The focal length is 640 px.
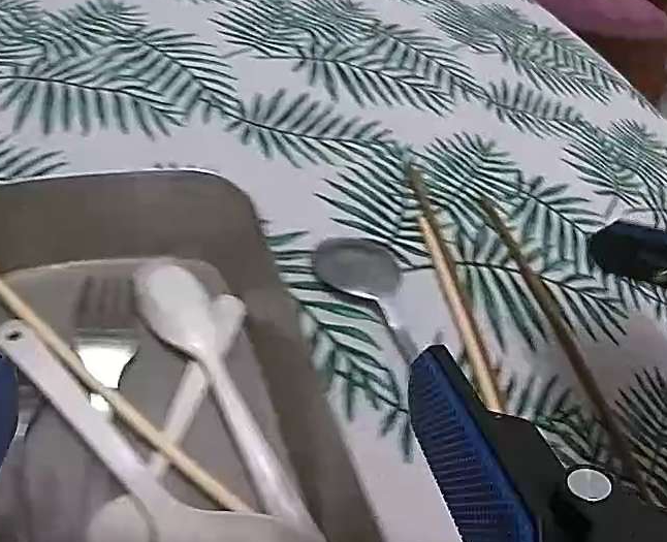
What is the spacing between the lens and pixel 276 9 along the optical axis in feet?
1.639

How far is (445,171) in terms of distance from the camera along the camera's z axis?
1.321ft

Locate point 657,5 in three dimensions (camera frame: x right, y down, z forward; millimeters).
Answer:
(763, -560, 1220)

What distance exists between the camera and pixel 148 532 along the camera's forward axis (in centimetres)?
20.7

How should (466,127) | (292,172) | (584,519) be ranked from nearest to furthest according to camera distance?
(584,519) → (292,172) → (466,127)

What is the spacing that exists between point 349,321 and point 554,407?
113 mm

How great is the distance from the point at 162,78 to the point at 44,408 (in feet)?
0.809

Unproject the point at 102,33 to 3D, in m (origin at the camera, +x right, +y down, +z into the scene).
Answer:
(-0.162, -0.169, 0.408)

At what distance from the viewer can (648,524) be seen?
0.247 ft

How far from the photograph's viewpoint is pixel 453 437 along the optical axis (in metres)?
0.103

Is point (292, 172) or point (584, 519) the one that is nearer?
point (584, 519)

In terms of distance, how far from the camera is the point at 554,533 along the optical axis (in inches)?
3.04

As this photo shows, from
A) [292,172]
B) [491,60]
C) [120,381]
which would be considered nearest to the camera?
[120,381]

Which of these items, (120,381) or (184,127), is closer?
(120,381)

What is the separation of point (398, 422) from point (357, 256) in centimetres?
9.3

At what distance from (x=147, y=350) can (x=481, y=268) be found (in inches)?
7.45

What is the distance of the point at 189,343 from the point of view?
9.99 inches

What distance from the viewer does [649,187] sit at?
465mm

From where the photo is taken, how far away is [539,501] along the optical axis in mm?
81

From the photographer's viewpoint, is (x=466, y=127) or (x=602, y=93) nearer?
(x=466, y=127)

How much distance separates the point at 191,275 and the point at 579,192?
292 millimetres

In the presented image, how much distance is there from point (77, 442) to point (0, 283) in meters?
0.076

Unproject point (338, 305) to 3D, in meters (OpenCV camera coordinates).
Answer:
(0.002, 0.016, 0.307)
